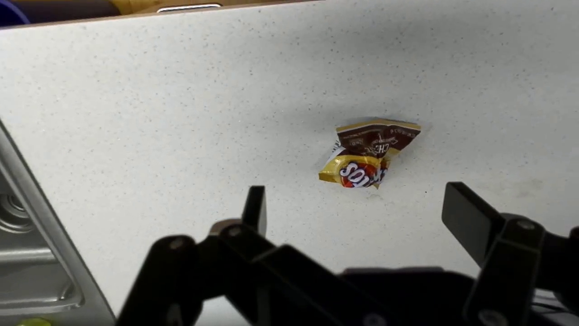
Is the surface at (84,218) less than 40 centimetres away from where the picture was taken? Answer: No
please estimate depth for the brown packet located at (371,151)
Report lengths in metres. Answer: It's roughly 0.431 metres from the lens.
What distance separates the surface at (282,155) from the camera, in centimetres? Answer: The depth is 49.1 centimetres.
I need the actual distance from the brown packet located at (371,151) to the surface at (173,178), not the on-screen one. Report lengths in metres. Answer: I get 0.299 metres.
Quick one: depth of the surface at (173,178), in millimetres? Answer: Around 510 millimetres.
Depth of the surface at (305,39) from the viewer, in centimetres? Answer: 40.5 centimetres, roughly.
